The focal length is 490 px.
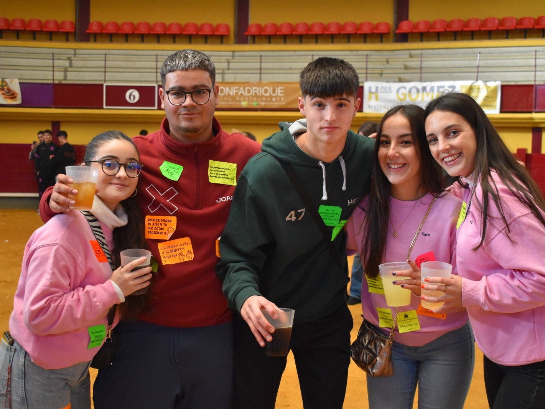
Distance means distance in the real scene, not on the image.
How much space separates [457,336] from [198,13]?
15864 mm

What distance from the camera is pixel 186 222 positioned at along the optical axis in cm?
223

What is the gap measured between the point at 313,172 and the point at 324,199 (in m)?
0.13

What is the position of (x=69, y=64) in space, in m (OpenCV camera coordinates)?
(-5.82, -4.03, 14.23)

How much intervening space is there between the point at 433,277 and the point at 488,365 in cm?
49

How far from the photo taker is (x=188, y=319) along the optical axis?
2.19 metres

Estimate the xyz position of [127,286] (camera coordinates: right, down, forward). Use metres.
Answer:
(-0.56, 0.32, 1.92)

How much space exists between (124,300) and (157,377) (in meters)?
0.40

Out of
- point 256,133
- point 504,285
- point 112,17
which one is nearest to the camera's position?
point 504,285

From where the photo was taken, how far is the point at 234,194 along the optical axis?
7.29 ft

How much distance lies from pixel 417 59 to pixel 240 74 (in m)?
4.85

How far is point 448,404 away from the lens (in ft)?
6.73

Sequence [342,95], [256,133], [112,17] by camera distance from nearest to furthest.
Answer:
1. [342,95]
2. [256,133]
3. [112,17]

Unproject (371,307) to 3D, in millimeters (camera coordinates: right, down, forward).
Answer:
(457, 475, 2264)

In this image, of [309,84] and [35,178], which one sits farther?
[35,178]

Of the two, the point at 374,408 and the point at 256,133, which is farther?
the point at 256,133

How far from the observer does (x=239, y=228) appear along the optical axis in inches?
83.8

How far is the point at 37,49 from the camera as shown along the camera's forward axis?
14353 mm

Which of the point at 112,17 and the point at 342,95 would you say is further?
the point at 112,17

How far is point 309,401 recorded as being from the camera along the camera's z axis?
2.28 meters

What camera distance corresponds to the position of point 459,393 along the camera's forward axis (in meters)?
2.07

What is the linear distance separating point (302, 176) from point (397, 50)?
12387 mm

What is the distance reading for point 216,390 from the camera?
220cm
